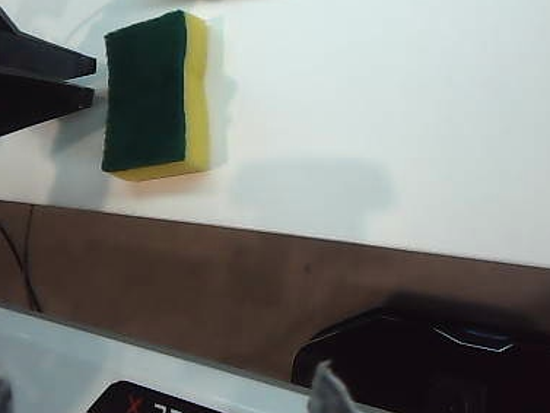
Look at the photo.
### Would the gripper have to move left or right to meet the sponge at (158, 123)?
left

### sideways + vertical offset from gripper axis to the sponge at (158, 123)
4.2 cm left; 14.3 cm down

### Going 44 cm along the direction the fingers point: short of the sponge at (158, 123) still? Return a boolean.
False

